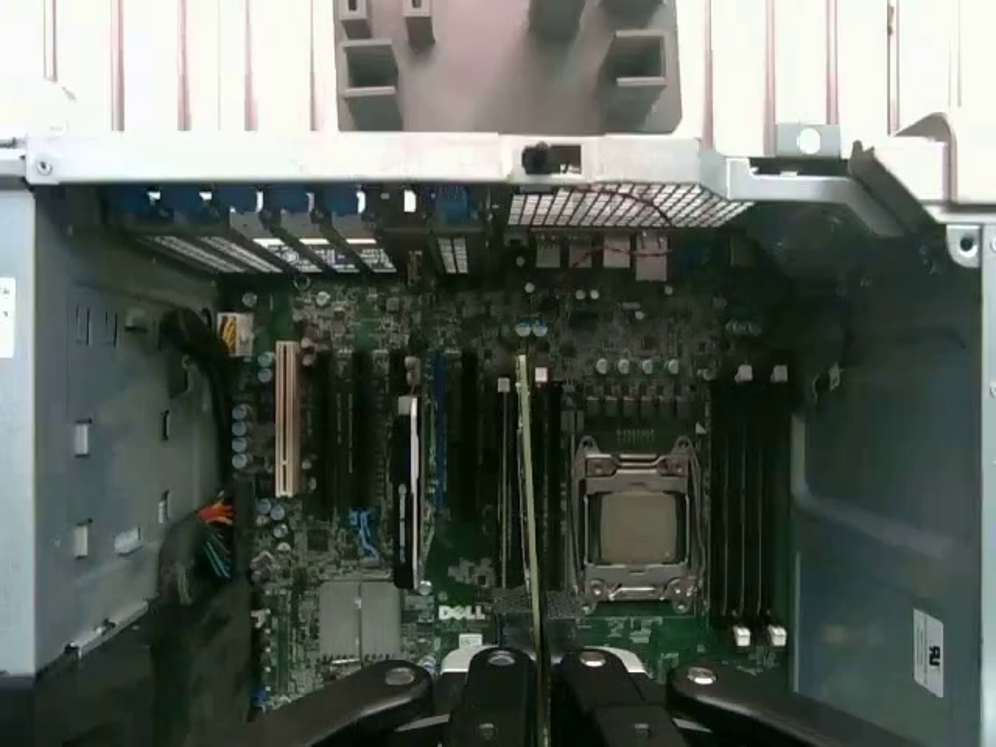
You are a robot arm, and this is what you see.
Input: Split the photo with one vertical cut so the CPU socket and the grey holder block located at (354, 30) land in different parts: is the CPU socket in the right or left part?
1: left 2: right
Output: 2
Input: If a laser dot intended for the grey holder block located at (354, 30) fell on the CPU socket, would the dot be off to the left or right of where it should be?
1: left 2: right
Output: 2
Input: If the photo is revealed on screen with a downward wipe, which of the CPU socket or the grey holder block located at (354, 30) shows up first?
1: the grey holder block 2: the CPU socket
Output: 1
